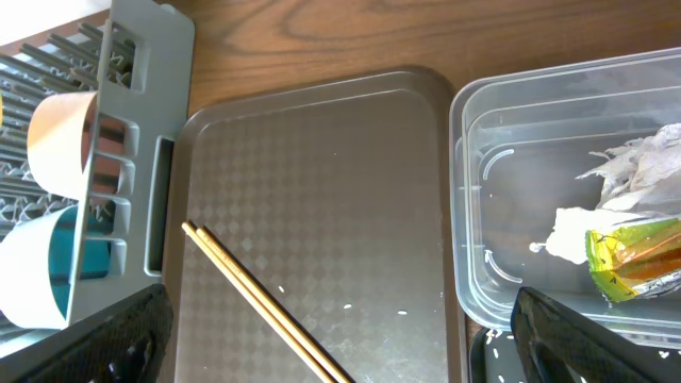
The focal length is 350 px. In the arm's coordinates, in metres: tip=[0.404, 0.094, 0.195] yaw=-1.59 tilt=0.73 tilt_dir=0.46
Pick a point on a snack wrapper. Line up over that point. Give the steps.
Snack wrapper: at (632, 249)
Going straight down, the gripper lands at: (432, 281)
Offset right in the picture ≈ 0.125 m
Offset up in the picture ≈ 0.023 m
Picture right, in the arm's axes = (cos(yaw), sin(yaw)) = (cos(-1.59), sin(-1.59)) = (-0.019, -1.000)
Picture up, in the arm's axes = (-sin(yaw), cos(yaw)) = (1.000, -0.019)
Move = offset right × picture right + offset up × picture up = 0.125 × (-0.019, -1.000) + 0.023 × (1.000, -0.019) = (0.021, -0.125) m
Target = tip + move = (0.404, 0.094) + (0.021, -0.125) = (0.425, -0.031) m
Length of the move = √(0.021² + (-0.125)²) = 0.127 m
Lined up before the move (within 0.02 m)? 0.127 ≥ 0.02, so no
